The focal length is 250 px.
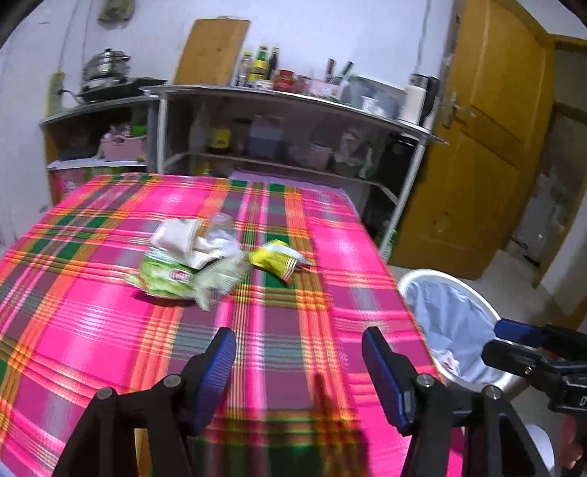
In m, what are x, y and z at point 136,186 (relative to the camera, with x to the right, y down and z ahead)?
(-0.312, -0.112, 0.417)

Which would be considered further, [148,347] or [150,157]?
[150,157]

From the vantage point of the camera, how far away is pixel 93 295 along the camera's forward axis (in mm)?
186

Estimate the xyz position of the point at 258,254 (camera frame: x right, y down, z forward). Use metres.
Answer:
(-0.039, 0.018, 0.276)

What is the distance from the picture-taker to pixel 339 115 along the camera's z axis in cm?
118.8

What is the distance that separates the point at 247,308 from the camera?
0.222 m

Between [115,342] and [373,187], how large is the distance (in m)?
1.378

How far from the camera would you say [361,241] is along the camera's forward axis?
0.378m

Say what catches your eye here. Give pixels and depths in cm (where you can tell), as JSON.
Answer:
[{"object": "green wrapper", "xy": [164, 273], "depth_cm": 19.8}, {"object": "metal shelf rack", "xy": [287, 105]}, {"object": "yellow wooden door", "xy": [485, 145], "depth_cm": 92.2}, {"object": "yellow wrapper", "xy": [277, 260], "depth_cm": 26.1}, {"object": "pink plaid table", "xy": [102, 327], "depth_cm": 16.1}]

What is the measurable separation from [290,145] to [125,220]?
3.183 ft

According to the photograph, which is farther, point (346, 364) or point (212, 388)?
point (346, 364)

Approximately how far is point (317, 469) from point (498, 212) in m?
1.621

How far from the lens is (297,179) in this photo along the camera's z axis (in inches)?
47.91

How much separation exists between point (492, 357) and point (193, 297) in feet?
0.797

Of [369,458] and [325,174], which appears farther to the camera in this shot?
[325,174]

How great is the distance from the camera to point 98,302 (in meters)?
0.182

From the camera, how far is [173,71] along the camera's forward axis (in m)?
0.993

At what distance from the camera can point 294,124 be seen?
1.210 metres
